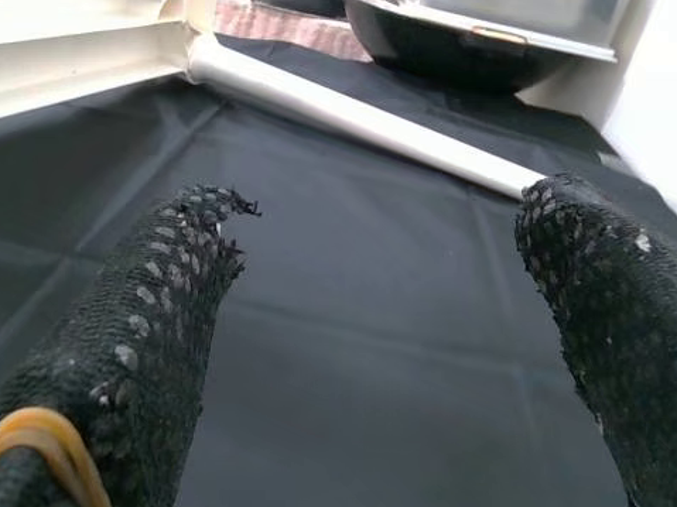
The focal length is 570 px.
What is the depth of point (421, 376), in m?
0.282
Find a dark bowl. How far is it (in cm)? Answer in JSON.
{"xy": [478, 57], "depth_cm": 74.3}
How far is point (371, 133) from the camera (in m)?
0.525
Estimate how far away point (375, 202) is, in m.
0.439
